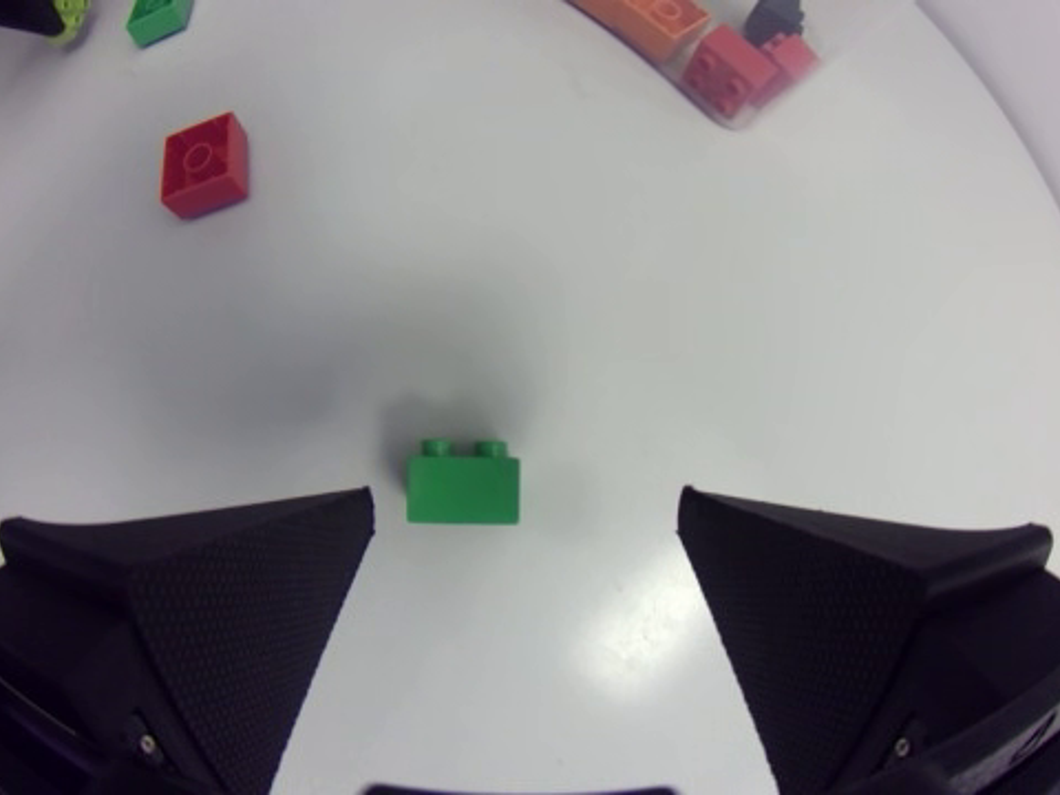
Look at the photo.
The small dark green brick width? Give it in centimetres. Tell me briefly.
I'd put it at 2.1 centimeters.
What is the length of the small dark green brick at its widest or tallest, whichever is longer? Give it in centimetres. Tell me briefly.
3.2 centimeters, roughly.
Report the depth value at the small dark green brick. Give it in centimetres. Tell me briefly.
That's 13.6 centimeters.
